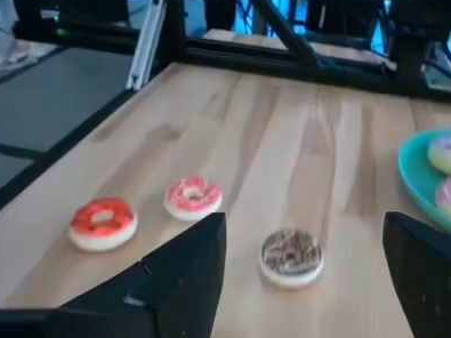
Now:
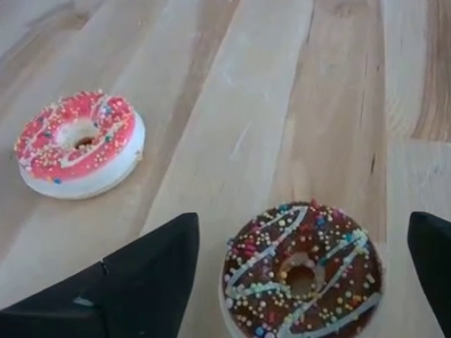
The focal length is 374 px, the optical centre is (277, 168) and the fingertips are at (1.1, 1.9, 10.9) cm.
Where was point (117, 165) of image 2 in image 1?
[211, 209]
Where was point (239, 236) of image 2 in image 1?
[268, 238]
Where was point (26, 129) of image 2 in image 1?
[172, 187]
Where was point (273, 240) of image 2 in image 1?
[282, 240]
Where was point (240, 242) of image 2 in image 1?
[268, 240]
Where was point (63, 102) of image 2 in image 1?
[186, 178]
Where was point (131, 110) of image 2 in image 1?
[217, 187]
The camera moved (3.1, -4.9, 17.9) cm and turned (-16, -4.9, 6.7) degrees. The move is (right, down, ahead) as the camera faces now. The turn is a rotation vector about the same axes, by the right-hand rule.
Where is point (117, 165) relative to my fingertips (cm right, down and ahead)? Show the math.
Match in image 1: (211, 209)
Lens distortion: small
Corrected for the turn = (211, 209) rotated by (16, 4.9, -6.7) degrees = (242, 110)
Shift in x = 242 − 117 = 125 px
Pixels from centre = 242 − 277 = -35 px
Depth = (focal length × move right − pixels from centre × move ahead) ÷ shift = (374 × 3.1 − (-35) × 17.9) ÷ 125 = (1159.4 − (-626.5)) ÷ 125 = 1785.9 ÷ 125 = 14.3 cm
Right of the camera = (x − centre x) × depth ÷ focal length = (117 − 277) × 14.3 ÷ 374 = -6.1 cm
Down from the camera = (y − centre y) × depth ÷ focal length = (165 − 168) × 14.3 ÷ 374 = -0.1 cm
From the fingertips = (right, down, depth) − fingertips = (-6.1, -0.1, 14.3) − (1.1, 1.9, 10.9) = (-7.2, -2.0, 3.4) cm
Would the fingertips close on that exact spot? no
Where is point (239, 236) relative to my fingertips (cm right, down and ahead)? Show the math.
Match in image 1: (268, 238)
Lens distortion: small
Corrected for the turn = (268, 238) rotated by (16, 4.9, -6.7) degrees = (302, 132)
Shift in y = 132 − 236 = -104 px
Pixels from centre = 132 − 168 = -36 px
Depth = (focal length × move down − pixels from centre × move ahead) ÷ shift = (374 × (-4.9) − (-36) × 17.9) ÷ (-104) = (-1832.6 − (-644.4)) ÷ (-104) = -1188.2 ÷ (-104) = 11.4 cm
Right of the camera = (x − centre x) × depth ÷ focal length = (239 − 277) × 11.4 ÷ 374 = -1.2 cm
Down from the camera = (y − centre y) × depth ÷ focal length = (236 − 168) × 11.4 ÷ 374 = 2.1 cm
From the fingertips = (right, down, depth) − fingertips = (-1.2, 2.1, 11.4) − (1.1, 1.9, 10.9) = (-2.3, 0.2, 0.5) cm
Would the fingertips close on that exact spot? maybe
